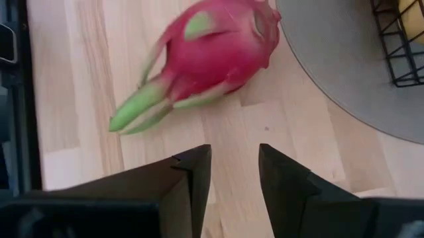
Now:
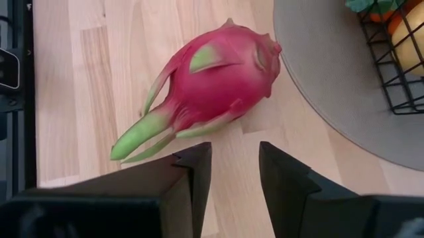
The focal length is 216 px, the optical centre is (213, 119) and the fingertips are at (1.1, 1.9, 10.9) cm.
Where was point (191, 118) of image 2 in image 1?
[188, 89]
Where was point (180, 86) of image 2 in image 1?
[176, 55]
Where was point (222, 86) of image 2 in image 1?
[219, 55]
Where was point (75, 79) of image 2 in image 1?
[72, 53]
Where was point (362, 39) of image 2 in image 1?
[367, 6]
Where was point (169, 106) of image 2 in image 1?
[166, 77]
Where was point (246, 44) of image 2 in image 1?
[243, 11]
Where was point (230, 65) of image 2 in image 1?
[226, 33]
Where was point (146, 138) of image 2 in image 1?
[144, 109]
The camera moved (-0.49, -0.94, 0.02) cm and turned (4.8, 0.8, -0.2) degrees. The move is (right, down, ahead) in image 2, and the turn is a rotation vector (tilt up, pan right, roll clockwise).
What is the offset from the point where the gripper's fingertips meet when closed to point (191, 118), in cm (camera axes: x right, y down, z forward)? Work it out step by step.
Match in image 1: (188, 89)
Lens distortion: small
Corrected for the turn = (188, 89) rotated by (-4.8, -0.8, 0.2) degrees = (185, 107)
Parallax in y = 107 − 118 = -11 px
Pixels from centre = 107 − 119 = -12 px
Depth = (focal length × move down − pixels from centre × move ahead) / parallax = (216 × (-0.94) − (-12) × 0.02) / (-11) = (-203.04 − (-0.24)) / (-11) = -202.8 / (-11) = 18.4 cm
Right of the camera = (x − centre x) × depth / focal length = (191 − 213) × 18.4 / 216 = -1.9 cm
Down from the camera = (y − centre y) × depth / focal length = (118 − 119) × 18.4 / 216 = -0.1 cm
From the fingertips = (right, down, depth) − fingertips = (-1.9, -0.1, 18.4) − (1.1, 1.9, 10.9) = (-3.0, -2.0, 7.5) cm
Between the fingers? no
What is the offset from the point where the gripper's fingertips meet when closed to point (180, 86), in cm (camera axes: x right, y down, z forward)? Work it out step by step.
Match in image 1: (176, 55)
Lens distortion: small
Corrected for the turn = (176, 55) rotated by (-4.8, -0.8, 0.2) degrees = (174, 74)
Parallax in y = 74 − 86 = -12 px
Pixels from centre = 74 − 119 = -45 px
Depth = (focal length × move down − pixels from centre × move ahead) / parallax = (216 × (-0.94) − (-45) × 0.02) / (-12) = (-203.04 − (-0.9)) / (-12) = -202.14 / (-12) = 16.8 cm
Right of the camera = (x − centre x) × depth / focal length = (180 − 213) × 16.8 / 216 = -2.6 cm
Down from the camera = (y − centre y) × depth / focal length = (86 − 119) × 16.8 / 216 = -2.6 cm
From the fingertips = (right, down, depth) − fingertips = (-2.6, -2.6, 16.8) − (1.1, 1.9, 10.9) = (-3.7, -4.5, 5.9) cm
Between the fingers? no
